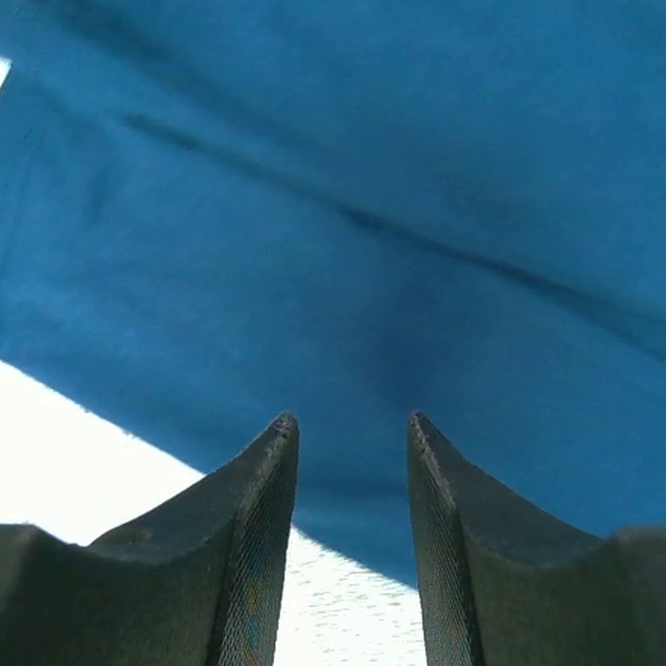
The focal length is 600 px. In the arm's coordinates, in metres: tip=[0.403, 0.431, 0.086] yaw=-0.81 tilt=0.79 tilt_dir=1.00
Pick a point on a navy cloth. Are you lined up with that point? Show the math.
Navy cloth: at (350, 203)
Going straight down, the gripper lands at: (391, 384)
Error right in the picture ≈ -0.014 m
Error up in the picture ≈ 0.061 m
Picture right, in the arm's axes = (cos(yaw), sin(yaw)) = (cos(-0.81), sin(-0.81)) = (0.689, -0.724)
Picture up, in the arm's axes = (-sin(yaw), cos(yaw)) = (0.724, 0.689)
Move = error right × picture right + error up × picture up = -0.014 × (0.689, -0.724) + 0.061 × (0.724, 0.689) = (0.035, 0.052) m
Target = tip + move = (0.403, 0.431) + (0.035, 0.052) = (0.438, 0.483) m
Distance to move = √(0.035² + 0.052²) = 0.063 m
Lined up (within 0.02 m)? 0.063 ≥ 0.02, so no
